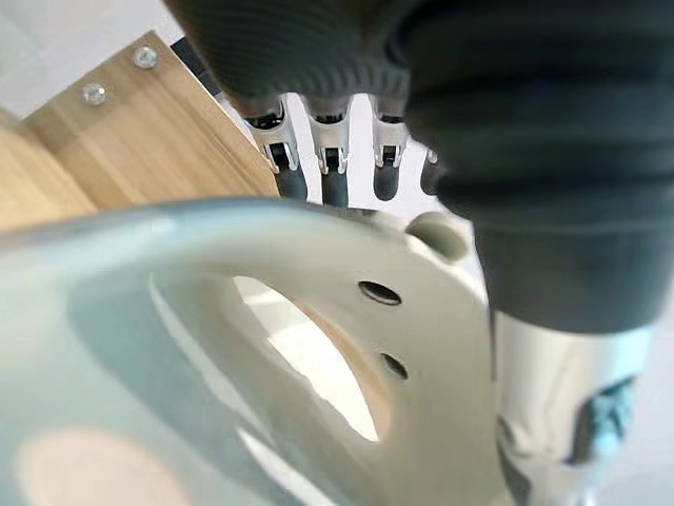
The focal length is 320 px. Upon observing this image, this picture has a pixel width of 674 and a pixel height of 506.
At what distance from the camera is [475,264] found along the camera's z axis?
61mm

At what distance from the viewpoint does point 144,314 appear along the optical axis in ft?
0.327

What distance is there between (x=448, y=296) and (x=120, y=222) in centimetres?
7.8

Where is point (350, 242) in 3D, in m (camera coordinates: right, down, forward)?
(0.001, -0.005, 0.072)

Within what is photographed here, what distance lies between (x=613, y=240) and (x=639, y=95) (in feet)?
0.061

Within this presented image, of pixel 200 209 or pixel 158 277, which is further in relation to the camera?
pixel 158 277

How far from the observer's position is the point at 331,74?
6.4 centimetres

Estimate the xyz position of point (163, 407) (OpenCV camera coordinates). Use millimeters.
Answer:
(-49, 39, 86)

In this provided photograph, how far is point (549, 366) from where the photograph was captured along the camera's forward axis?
5.5cm

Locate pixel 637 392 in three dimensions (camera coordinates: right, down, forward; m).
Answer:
(0.195, 0.086, 0.209)

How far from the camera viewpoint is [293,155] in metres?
0.135

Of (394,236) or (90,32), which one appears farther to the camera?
(90,32)

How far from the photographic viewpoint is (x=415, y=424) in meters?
0.144

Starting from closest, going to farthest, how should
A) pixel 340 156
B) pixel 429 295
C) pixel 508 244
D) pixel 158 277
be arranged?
pixel 508 244 < pixel 429 295 < pixel 158 277 < pixel 340 156

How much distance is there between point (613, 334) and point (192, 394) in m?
0.102

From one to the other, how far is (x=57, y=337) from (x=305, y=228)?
0.053 meters

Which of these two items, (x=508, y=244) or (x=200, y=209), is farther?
(x=200, y=209)

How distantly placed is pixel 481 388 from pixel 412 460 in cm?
7.1

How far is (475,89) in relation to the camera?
0.145 ft

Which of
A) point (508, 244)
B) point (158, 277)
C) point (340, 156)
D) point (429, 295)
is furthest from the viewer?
point (340, 156)

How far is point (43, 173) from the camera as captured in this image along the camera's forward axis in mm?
109

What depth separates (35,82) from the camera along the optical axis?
0.138 m

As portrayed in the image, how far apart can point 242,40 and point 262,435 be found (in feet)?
0.353
